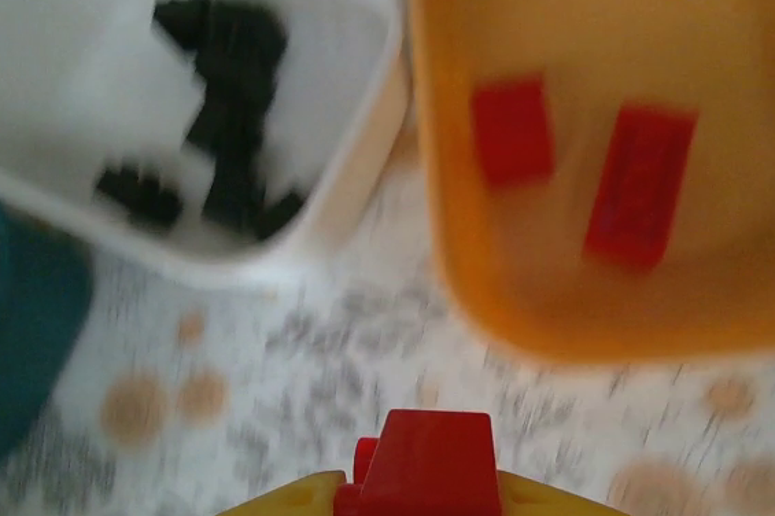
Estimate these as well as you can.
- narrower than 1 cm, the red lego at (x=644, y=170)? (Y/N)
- N
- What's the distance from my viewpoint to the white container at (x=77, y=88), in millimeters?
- 337 mm
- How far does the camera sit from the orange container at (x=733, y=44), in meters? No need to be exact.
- 0.25 m
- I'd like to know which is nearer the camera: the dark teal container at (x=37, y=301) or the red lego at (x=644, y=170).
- the red lego
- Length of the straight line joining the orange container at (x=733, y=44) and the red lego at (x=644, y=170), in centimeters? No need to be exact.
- 9 cm
